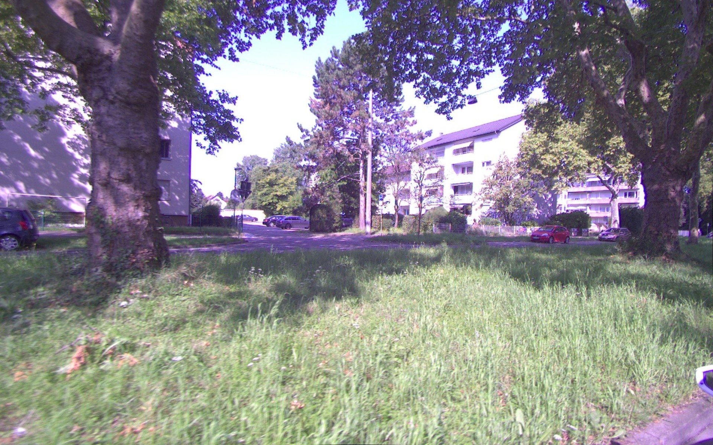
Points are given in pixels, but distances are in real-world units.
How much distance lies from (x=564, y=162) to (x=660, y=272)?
106 feet

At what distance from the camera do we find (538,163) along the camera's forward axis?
127ft

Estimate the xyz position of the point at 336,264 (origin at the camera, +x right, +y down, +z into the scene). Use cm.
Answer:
(-45, 76, 729)

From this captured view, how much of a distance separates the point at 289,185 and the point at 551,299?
73.7m

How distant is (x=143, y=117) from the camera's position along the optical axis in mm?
4525

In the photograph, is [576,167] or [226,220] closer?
[226,220]

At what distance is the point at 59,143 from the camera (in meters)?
23.1

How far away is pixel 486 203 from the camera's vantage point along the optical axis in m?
47.4

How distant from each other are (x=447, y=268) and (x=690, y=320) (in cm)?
355

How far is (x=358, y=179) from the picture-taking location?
105 feet

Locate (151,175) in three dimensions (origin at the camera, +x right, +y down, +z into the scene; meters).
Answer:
(-2.64, -0.61, 4.65)

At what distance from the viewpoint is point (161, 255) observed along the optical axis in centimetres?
500

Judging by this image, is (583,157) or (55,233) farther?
(583,157)

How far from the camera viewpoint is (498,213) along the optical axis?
4042 centimetres

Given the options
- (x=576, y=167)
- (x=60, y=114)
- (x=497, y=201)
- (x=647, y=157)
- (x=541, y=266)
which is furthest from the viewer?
(x=497, y=201)

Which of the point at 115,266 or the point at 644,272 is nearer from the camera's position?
the point at 115,266

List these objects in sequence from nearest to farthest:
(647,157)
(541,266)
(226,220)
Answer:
(541,266), (647,157), (226,220)

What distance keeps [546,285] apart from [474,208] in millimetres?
45264

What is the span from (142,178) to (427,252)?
285 inches

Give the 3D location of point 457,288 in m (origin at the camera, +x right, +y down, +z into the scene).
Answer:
(1.55, 0.96, 5.77)

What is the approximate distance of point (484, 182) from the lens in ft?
135

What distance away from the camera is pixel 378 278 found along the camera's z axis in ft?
20.8

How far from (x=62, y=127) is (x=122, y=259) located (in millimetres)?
25259
